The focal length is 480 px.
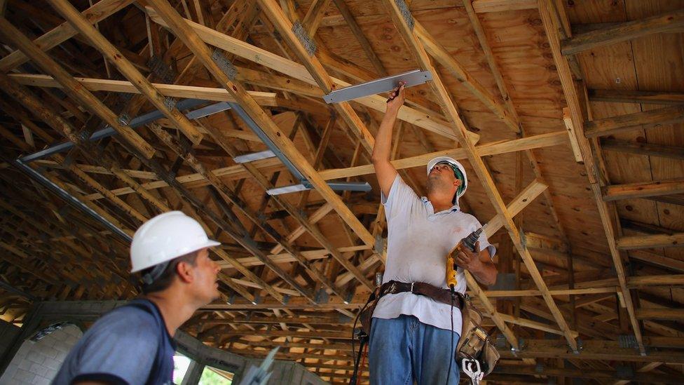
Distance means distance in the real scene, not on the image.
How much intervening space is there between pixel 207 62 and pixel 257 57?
384 mm

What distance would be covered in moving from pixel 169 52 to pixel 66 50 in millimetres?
1383

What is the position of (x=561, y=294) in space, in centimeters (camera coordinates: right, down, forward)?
(256, 119, 559)

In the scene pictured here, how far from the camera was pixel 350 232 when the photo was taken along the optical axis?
6809mm

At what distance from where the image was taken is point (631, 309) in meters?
5.36

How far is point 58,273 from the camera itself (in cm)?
1016

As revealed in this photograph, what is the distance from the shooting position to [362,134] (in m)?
3.70

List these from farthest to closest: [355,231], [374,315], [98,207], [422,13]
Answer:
[98,207]
[355,231]
[422,13]
[374,315]

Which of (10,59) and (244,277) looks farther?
(244,277)

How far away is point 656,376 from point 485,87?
5927 mm

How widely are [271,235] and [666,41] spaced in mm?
4216

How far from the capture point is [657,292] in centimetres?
611

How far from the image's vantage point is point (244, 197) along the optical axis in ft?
22.7

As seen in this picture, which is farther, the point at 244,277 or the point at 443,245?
the point at 244,277

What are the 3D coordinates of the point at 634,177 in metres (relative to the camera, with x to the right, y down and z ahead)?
(2.59, -0.13, 4.23)

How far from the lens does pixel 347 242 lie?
23.7 feet

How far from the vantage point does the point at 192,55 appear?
16.0ft

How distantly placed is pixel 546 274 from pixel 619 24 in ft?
16.4

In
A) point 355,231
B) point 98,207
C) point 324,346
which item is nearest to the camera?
point 355,231

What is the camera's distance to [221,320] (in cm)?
995

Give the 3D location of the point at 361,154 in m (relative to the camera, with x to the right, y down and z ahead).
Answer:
(0.24, -0.47, 5.99)

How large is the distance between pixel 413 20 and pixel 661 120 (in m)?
1.78

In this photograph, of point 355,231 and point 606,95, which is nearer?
point 606,95
